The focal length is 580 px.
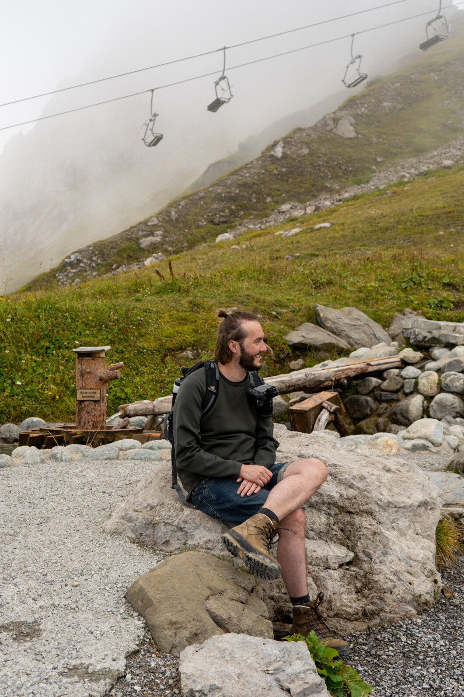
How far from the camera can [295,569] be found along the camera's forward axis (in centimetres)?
403

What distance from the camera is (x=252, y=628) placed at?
368 centimetres

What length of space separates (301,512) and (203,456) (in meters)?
0.81

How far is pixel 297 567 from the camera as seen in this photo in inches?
159

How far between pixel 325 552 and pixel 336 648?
2.82 ft

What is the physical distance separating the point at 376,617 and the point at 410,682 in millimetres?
833

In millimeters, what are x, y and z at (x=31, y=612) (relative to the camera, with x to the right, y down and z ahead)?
(-1258, 1654, 3646)

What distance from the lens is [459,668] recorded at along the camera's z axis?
3.79 meters

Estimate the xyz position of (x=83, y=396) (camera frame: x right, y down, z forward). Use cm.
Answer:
(-246, 79, 967)

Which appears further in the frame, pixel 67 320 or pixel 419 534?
pixel 67 320

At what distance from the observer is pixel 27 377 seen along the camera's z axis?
12.1 metres

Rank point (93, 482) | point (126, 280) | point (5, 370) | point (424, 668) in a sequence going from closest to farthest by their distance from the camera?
point (424, 668), point (93, 482), point (5, 370), point (126, 280)

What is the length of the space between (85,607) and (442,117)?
68312mm

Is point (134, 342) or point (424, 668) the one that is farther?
point (134, 342)

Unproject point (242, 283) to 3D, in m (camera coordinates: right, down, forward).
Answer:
(0.31, -2.01, 17.93)

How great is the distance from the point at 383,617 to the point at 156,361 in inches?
364

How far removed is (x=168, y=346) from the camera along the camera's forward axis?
13513 mm

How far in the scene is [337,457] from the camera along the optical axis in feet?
17.7

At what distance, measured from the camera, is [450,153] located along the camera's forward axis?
52.1m

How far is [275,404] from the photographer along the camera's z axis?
11314mm

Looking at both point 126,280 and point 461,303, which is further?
point 126,280

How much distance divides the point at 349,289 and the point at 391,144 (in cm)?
4631

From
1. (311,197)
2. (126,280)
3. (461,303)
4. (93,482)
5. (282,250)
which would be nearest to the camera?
(93,482)
